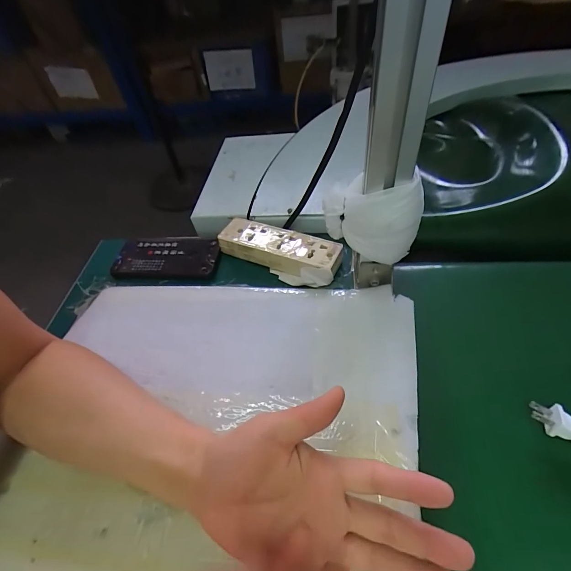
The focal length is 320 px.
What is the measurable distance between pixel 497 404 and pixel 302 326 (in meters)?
0.33

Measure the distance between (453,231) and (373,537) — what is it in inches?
15.95

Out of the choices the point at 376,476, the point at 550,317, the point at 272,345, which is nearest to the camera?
the point at 376,476

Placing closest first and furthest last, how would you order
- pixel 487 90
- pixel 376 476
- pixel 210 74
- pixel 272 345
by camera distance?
pixel 376 476 → pixel 272 345 → pixel 487 90 → pixel 210 74

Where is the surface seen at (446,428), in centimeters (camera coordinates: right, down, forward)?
(24.9, 22.1, 50.4)

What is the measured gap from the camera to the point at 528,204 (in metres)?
0.49

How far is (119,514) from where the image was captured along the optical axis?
0.919ft

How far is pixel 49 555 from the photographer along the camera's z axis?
0.27m

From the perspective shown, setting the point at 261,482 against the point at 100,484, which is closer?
the point at 261,482

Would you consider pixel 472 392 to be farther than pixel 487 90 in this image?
No

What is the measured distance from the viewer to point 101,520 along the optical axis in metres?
0.28

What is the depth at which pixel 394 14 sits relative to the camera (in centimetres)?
19.7

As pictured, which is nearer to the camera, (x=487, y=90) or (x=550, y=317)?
(x=550, y=317)

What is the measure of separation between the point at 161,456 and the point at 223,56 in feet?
7.71

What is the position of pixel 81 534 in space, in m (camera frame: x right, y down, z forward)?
(-0.173, 0.210, 0.275)

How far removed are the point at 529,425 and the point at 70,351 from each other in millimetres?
582

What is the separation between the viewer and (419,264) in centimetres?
45.1

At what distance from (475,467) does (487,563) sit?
114 mm

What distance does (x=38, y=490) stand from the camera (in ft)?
0.98

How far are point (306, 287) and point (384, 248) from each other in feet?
0.39

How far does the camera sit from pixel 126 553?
0.26m

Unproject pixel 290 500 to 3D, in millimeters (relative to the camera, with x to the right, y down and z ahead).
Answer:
(3, 138, 209)

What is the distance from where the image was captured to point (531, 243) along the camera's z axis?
484 millimetres
